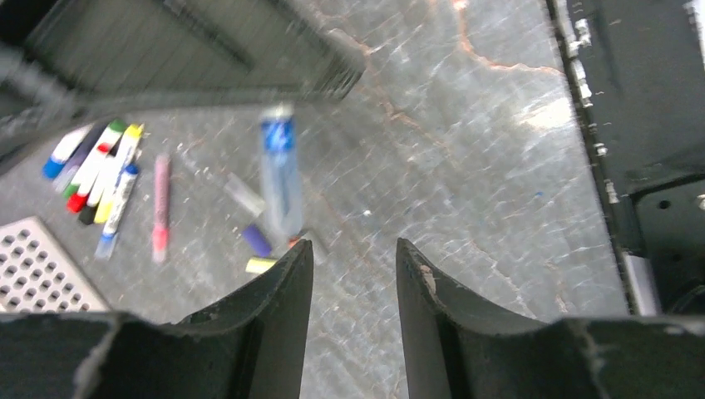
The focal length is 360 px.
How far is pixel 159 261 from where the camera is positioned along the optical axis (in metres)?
0.382

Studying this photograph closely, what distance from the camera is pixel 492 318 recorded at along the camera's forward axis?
0.070 metres

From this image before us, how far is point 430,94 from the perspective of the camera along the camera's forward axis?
9.79 inches

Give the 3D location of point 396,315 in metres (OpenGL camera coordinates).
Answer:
(0.035, -0.104, -0.325)

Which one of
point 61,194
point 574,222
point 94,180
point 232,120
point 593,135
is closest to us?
point 593,135

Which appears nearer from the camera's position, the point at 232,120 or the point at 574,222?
the point at 574,222

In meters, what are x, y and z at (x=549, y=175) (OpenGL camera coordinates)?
(0.132, 0.017, -0.247)

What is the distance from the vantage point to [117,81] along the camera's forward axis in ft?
0.320

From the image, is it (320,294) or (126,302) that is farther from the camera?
(126,302)

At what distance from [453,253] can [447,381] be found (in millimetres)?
235

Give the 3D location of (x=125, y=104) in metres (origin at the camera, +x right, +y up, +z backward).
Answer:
(-0.063, 0.026, -0.096)

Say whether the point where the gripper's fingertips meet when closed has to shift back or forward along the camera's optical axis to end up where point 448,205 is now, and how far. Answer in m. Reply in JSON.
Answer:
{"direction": "forward", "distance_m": 0.125}

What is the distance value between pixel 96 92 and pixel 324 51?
0.218ft

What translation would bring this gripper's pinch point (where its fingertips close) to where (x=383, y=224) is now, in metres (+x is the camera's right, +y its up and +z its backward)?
(0.023, -0.001, -0.146)

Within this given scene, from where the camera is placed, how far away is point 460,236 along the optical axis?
0.281m

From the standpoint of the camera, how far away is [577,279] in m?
0.268

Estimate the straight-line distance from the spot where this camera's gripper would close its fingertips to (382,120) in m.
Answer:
0.140

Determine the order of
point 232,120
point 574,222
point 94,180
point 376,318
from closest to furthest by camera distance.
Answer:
1. point 574,222
2. point 232,120
3. point 376,318
4. point 94,180

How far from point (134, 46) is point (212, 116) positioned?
0.214 meters

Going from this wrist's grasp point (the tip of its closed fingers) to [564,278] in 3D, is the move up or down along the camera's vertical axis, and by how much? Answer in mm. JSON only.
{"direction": "down", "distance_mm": 40}

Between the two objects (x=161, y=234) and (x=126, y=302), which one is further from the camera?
(x=126, y=302)

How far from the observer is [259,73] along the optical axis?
0.113 meters

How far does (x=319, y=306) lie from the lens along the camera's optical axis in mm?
346

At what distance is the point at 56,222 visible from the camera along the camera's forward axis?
0.409 m

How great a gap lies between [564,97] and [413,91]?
0.096m

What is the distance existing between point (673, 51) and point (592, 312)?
0.186m

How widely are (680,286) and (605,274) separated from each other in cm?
4.2
